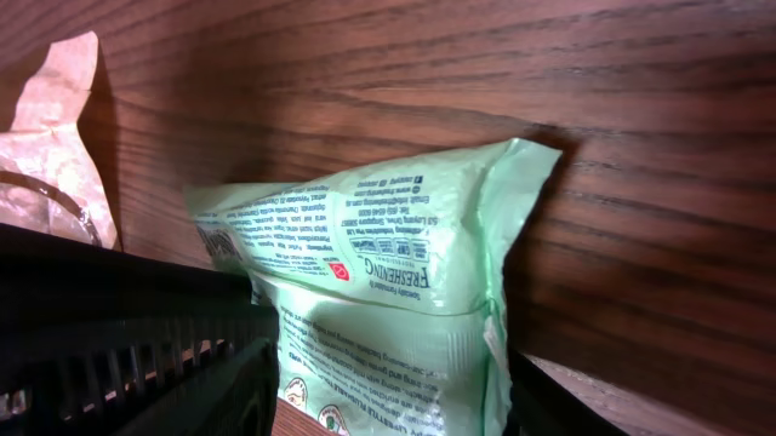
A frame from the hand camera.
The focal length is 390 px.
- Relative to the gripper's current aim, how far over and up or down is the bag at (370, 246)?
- 3 millimetres left and 28 millimetres up, roughly.
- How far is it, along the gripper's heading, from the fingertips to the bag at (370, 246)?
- 7 millimetres along the approach axis.
